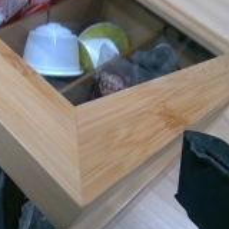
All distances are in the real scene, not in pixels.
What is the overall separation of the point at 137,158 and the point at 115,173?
12 mm

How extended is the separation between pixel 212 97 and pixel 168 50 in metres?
0.084

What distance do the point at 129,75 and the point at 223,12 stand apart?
0.985 ft

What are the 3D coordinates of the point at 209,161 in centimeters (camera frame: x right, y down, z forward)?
(2.4, 1.2, 8.4)

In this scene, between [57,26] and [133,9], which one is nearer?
[57,26]

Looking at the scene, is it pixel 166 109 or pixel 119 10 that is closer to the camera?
pixel 166 109

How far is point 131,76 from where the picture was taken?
21.3 cm

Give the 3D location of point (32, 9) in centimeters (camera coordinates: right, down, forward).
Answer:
(-6.6, -8.4, 24.6)

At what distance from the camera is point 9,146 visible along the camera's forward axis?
2.98 inches

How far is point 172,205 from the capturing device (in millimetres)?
254

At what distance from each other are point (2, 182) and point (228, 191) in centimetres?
5.4

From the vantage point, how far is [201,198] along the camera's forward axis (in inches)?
3.43

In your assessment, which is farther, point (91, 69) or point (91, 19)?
point (91, 19)

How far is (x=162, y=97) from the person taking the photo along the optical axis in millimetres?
142

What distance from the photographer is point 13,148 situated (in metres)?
0.075

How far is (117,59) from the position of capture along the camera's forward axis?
0.723 ft

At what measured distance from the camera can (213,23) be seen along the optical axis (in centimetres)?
43.0

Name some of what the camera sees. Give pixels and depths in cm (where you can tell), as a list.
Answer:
- white capsule [55,49]: 22.8 cm
- lid [9,103]
